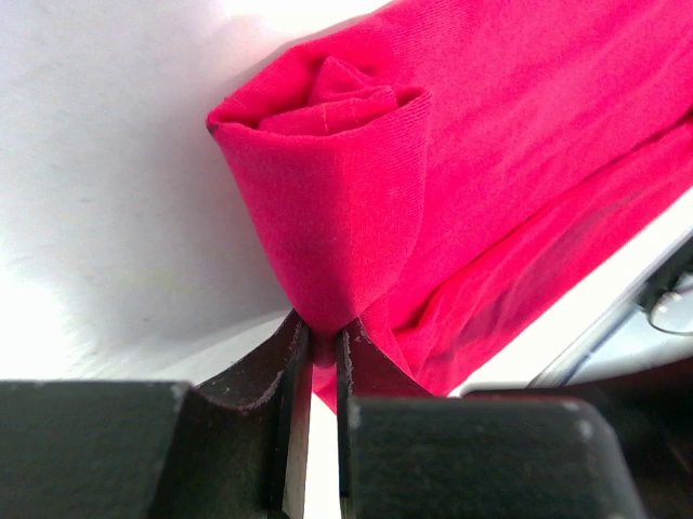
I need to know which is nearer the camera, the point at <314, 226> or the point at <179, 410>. the point at <179, 410>
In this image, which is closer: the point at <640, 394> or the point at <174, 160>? the point at <174, 160>
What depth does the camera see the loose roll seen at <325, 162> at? about 9.7 cm
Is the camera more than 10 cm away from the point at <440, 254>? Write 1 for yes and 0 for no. 1
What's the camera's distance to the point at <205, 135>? about 10.4 cm
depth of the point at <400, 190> about 11.5 cm
